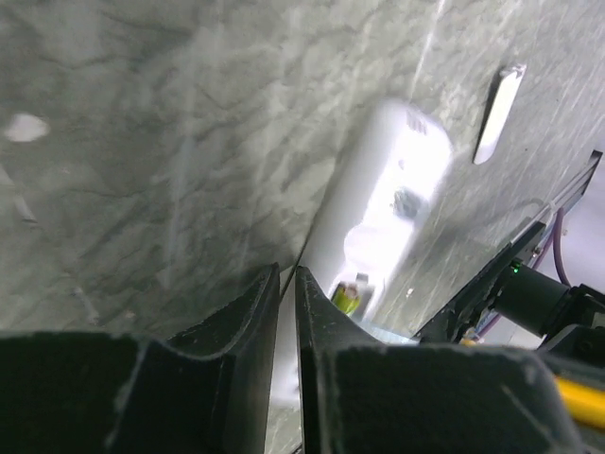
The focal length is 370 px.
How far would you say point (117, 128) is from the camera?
0.088 metres

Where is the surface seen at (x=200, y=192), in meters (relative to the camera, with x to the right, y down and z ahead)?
(-0.030, -0.011, 0.112)

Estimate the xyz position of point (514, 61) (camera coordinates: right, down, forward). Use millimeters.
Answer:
(125, -98, 215)

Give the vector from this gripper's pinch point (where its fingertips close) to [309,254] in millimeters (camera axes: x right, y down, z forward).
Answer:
(9, -7, 10)

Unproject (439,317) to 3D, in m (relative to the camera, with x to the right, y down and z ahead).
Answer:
(0.131, 0.083, 0.349)

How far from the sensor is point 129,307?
11.4cm

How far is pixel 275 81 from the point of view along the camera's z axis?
112 mm

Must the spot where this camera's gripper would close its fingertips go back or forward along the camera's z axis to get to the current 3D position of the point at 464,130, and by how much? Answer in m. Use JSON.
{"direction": "forward", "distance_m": 0.061}

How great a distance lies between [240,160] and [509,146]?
0.774 ft

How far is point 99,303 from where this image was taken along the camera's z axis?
10.6cm

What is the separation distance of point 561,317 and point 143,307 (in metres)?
0.402

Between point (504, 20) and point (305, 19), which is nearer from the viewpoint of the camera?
point (305, 19)

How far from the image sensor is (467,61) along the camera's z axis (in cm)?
18.0

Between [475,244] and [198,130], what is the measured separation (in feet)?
0.949

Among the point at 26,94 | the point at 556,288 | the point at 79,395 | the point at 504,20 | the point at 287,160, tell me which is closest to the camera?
the point at 79,395

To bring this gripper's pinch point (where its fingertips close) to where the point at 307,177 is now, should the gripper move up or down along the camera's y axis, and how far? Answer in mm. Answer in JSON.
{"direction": "up", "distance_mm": 37}

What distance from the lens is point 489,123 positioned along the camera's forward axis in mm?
220

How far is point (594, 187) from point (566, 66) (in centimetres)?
39.7

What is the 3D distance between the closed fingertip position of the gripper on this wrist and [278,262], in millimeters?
6

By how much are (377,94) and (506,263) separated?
0.332 meters

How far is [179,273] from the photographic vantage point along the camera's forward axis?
121 millimetres

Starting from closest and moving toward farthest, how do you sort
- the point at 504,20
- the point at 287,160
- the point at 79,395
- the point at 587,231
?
the point at 79,395 < the point at 287,160 < the point at 504,20 < the point at 587,231

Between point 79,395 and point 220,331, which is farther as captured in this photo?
point 220,331

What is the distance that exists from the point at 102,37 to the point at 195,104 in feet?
0.085

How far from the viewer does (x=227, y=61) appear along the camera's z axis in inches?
3.90

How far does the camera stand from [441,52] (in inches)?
6.40

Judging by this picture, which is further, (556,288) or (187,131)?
(556,288)
